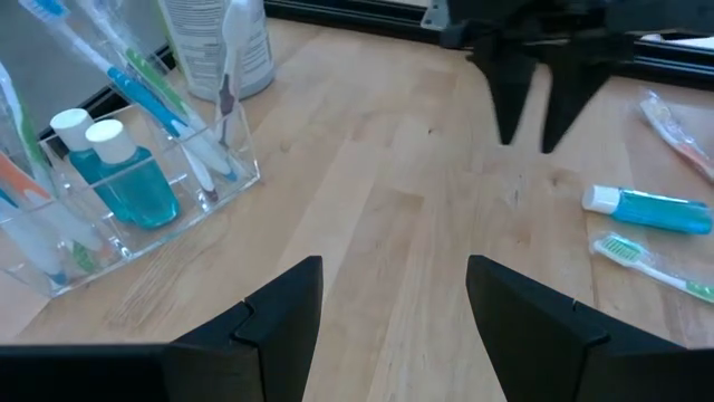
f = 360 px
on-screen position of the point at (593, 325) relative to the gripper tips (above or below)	Below.
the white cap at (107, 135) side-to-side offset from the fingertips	17.0 cm to the left.
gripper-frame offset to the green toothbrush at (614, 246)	18.4 cm to the right, then 6.8 cm down, then 15.1 cm forward.
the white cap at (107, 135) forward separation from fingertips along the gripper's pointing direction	13.0 cm.
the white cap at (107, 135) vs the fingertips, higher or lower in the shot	Higher.
